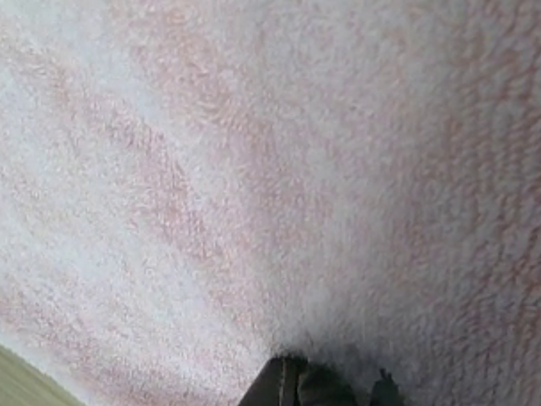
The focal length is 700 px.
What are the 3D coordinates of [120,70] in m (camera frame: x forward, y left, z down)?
(0.136, 0.028, -0.024)

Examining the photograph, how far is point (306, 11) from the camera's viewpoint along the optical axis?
101 mm

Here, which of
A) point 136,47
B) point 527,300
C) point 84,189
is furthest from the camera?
point 84,189

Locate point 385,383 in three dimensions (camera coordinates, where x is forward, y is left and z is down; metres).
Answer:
(0.119, -0.020, 0.032)

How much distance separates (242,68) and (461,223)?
0.043 metres

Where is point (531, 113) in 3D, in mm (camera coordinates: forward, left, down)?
(85, -32, -11)

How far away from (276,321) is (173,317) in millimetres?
34

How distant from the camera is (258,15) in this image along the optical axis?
0.107 meters

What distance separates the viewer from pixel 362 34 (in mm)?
96

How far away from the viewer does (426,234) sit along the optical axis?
10.2cm

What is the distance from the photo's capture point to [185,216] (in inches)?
5.60

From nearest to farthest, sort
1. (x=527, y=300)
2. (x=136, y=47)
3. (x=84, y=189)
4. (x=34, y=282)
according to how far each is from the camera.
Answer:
(x=527, y=300) → (x=136, y=47) → (x=84, y=189) → (x=34, y=282)

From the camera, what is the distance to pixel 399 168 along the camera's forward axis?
0.329 ft

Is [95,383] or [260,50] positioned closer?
[260,50]

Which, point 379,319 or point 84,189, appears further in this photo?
point 84,189

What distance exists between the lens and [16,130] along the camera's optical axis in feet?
0.555

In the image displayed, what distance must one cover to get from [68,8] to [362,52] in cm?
6.6

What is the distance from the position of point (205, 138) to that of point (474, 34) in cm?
5.7

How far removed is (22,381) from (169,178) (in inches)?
8.11

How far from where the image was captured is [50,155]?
16.4 cm

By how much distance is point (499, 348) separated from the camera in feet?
0.336

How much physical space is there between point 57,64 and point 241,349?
0.070 m

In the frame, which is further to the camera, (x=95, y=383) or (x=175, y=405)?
(x=95, y=383)
